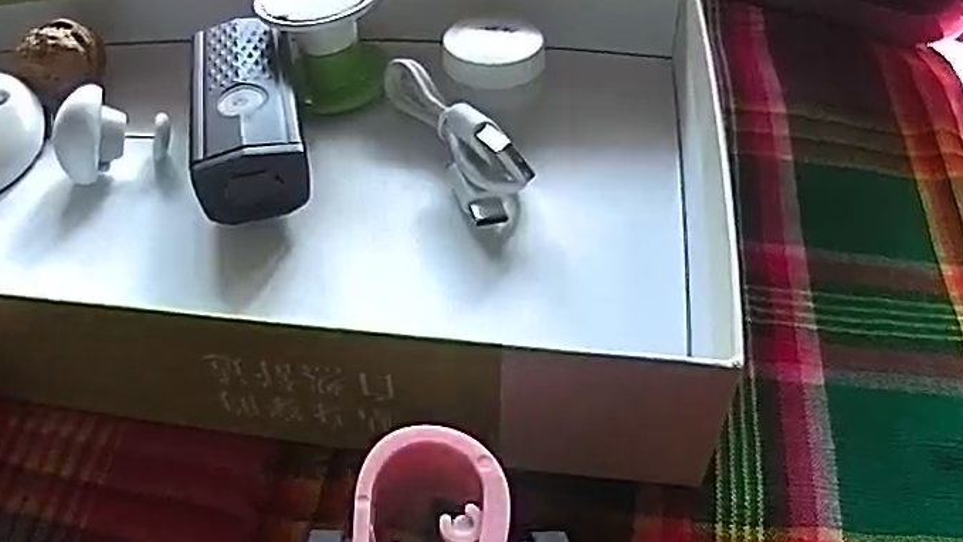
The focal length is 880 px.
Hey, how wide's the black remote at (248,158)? approximately 1.0 inches
